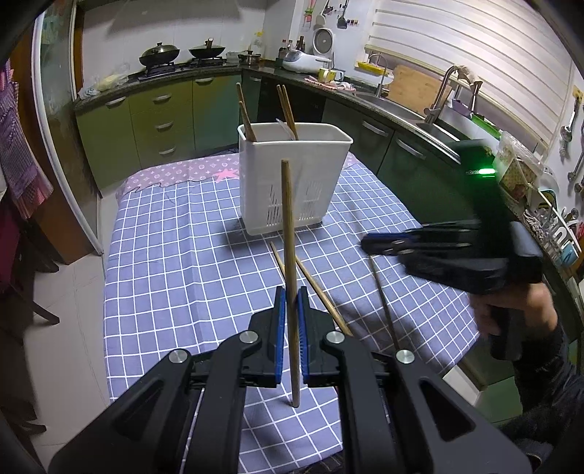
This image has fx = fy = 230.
**So how far away from us is point (351,272) in this picture? Round it.**
about 0.33 meters

**what depth is point (319,62) at
Round it.**
about 1.22 meters

**Which is nearer in depth, point (356,58) or point (257,294)?**
point (257,294)

**Range to point (147,183)? Round it.**
about 0.40 meters

**From where the camera stands, is point (408,362) or point (148,358) closer?**
point (408,362)

**Q: distance between point (408,362) and point (351,272)? Round it.**
about 0.27 meters

